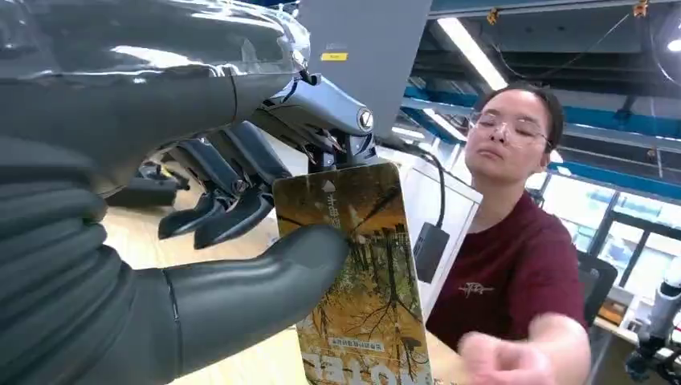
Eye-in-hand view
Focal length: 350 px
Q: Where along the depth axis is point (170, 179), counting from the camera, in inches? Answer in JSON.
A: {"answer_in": 26.1}
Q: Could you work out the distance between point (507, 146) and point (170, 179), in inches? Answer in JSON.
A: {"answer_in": 26.2}
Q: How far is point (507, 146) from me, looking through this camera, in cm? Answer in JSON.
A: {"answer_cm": 68.7}
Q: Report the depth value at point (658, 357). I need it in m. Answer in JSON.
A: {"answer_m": 1.559}
